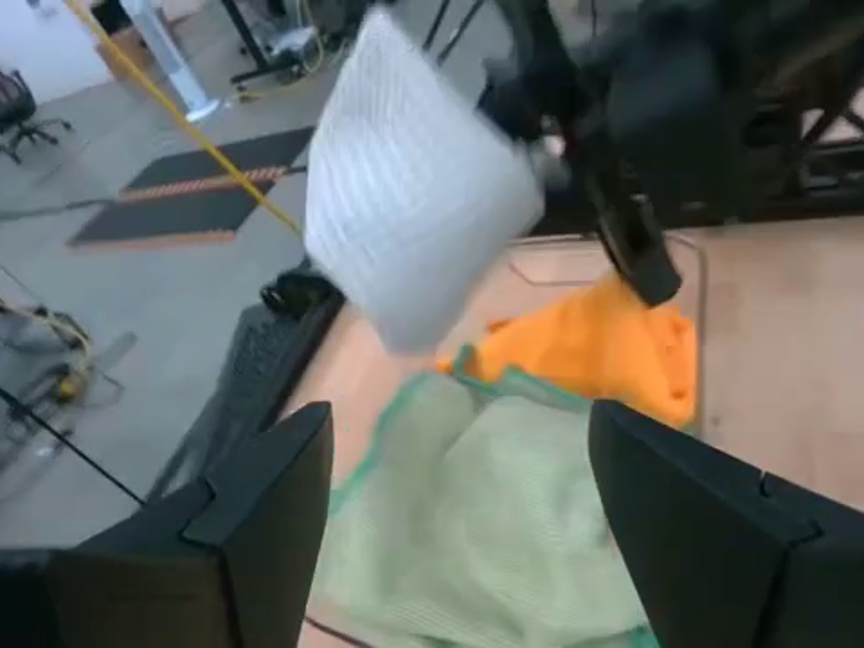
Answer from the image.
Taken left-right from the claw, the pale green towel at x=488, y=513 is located 2.4 cm right.
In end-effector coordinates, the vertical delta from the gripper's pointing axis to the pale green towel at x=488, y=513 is 11.2 cm down.
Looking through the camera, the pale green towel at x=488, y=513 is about 26.1 cm away.
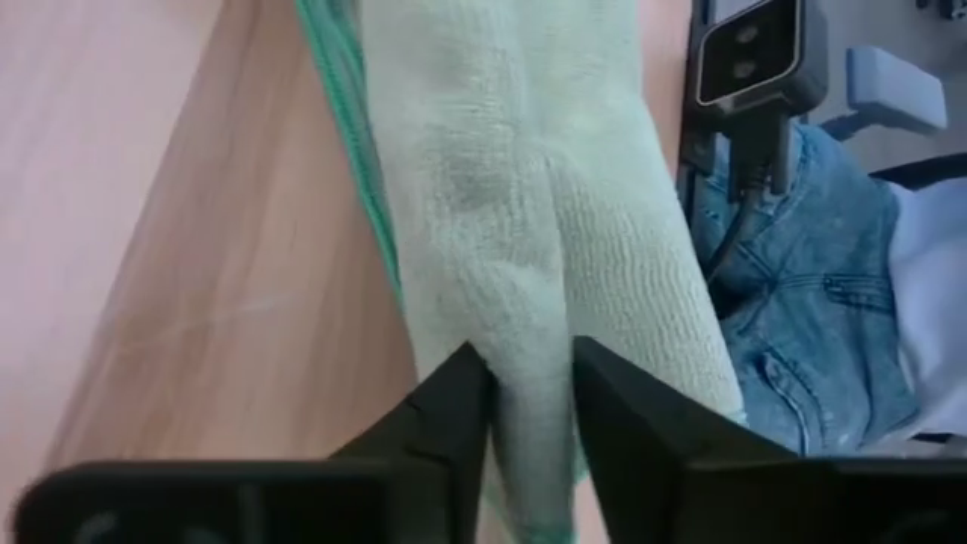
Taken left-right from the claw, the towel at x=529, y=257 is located 0.1 cm left.
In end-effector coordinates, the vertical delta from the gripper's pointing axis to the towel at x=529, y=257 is 2.3 cm up.
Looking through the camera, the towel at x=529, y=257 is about 10.5 cm away.
